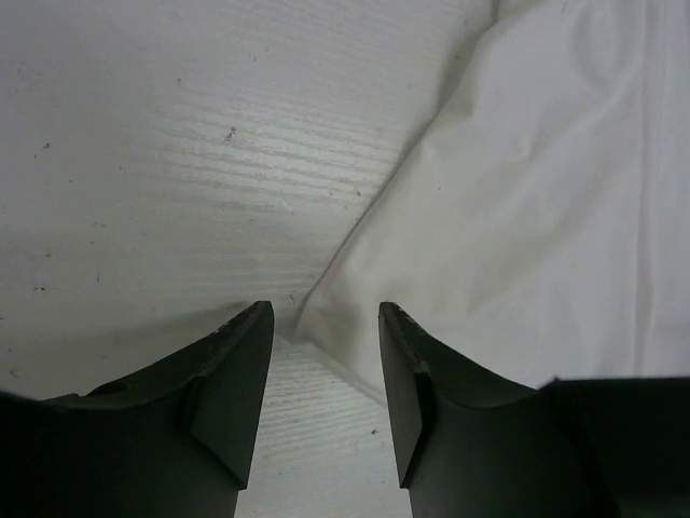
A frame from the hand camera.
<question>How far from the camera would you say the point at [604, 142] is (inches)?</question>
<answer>9 inches</answer>
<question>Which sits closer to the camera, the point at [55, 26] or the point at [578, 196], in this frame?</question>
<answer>the point at [55, 26]</answer>
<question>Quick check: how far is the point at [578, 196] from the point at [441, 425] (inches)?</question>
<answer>9 inches</answer>
